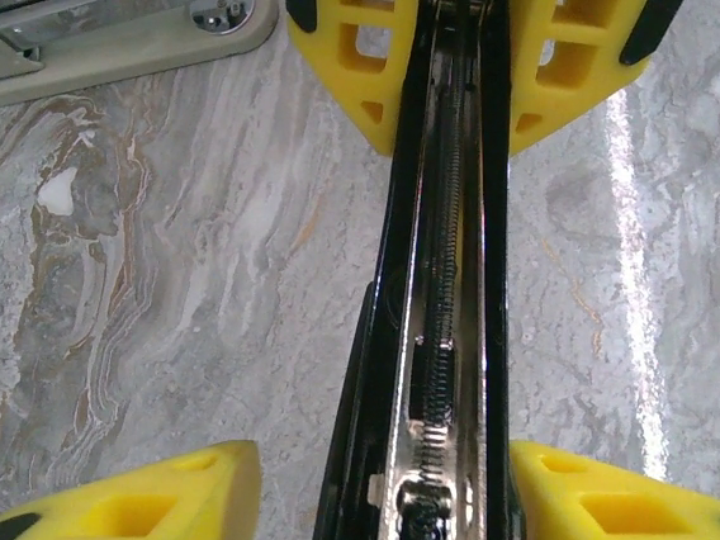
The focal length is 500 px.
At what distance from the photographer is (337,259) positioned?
7.70 inches

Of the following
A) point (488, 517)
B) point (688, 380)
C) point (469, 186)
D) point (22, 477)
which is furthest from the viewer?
point (22, 477)

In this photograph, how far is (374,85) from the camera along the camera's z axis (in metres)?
0.11

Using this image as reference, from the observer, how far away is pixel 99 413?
0.20 metres

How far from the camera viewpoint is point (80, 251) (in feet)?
0.70

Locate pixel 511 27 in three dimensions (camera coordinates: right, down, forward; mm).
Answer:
(32, -50, 103)

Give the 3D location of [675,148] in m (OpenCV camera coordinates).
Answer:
(0.119, -0.046, 0.185)

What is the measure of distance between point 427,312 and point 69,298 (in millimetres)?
185

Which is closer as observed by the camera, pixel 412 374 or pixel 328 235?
pixel 412 374

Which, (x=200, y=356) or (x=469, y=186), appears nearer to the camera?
(x=469, y=186)

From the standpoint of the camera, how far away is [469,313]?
0.08 metres

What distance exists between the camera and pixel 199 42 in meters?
0.21

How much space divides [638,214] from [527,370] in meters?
0.07

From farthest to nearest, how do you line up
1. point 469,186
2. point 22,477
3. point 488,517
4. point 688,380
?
point 22,477
point 688,380
point 469,186
point 488,517

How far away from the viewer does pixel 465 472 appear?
6.9 cm

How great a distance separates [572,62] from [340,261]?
0.372 ft

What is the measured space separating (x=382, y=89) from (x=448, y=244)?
4.4cm

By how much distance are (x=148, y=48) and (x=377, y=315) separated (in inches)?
7.62

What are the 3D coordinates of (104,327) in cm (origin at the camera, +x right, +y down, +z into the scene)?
(-10.5, 2.4, 20.4)

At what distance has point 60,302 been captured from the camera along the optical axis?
209 millimetres

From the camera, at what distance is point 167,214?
0.687ft

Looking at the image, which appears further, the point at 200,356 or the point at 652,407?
the point at 200,356

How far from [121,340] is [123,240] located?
4.2cm
